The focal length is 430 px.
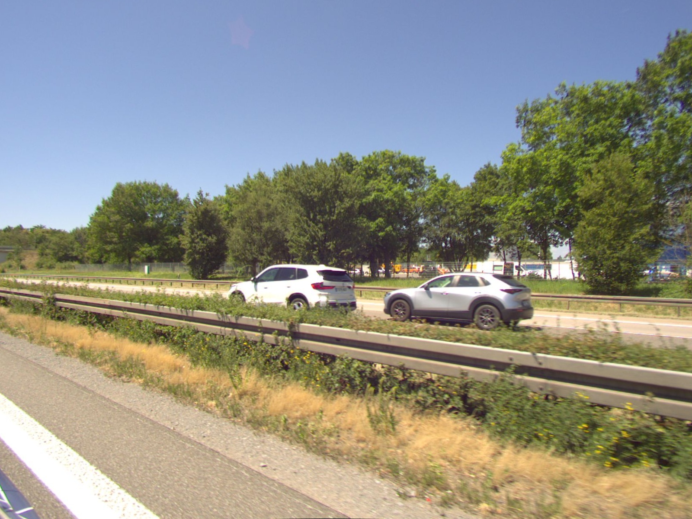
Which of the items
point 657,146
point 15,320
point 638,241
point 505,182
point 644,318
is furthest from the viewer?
point 505,182

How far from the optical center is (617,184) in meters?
22.0

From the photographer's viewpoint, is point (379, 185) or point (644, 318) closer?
point (644, 318)

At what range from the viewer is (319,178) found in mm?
33495

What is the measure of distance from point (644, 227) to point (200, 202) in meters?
38.1

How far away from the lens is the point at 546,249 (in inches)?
1760

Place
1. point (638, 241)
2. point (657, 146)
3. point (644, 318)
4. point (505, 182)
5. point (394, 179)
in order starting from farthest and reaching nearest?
point (394, 179) > point (505, 182) > point (657, 146) > point (638, 241) > point (644, 318)

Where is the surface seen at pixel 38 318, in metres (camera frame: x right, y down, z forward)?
(-8.02, 1.50, 11.00)

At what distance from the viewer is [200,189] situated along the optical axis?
4462 cm

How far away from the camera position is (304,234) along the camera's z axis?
35432 mm

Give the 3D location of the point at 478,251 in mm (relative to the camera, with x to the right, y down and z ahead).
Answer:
(15249, -836, 50066)

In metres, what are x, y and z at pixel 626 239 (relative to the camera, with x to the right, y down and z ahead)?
(13.91, -0.95, 21.88)

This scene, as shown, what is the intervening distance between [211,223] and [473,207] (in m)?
27.6

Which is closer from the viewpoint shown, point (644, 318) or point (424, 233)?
point (644, 318)

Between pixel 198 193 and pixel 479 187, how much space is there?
97.2 ft

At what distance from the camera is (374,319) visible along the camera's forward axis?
10040 millimetres

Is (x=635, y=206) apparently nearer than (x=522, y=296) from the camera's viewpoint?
No

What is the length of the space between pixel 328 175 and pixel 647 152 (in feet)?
72.5

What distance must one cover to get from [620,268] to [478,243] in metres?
27.7

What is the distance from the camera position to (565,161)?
2998 centimetres

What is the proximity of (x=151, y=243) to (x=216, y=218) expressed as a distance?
40.8 meters

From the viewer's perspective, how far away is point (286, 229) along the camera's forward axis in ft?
124

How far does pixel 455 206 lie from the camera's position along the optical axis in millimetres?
44497
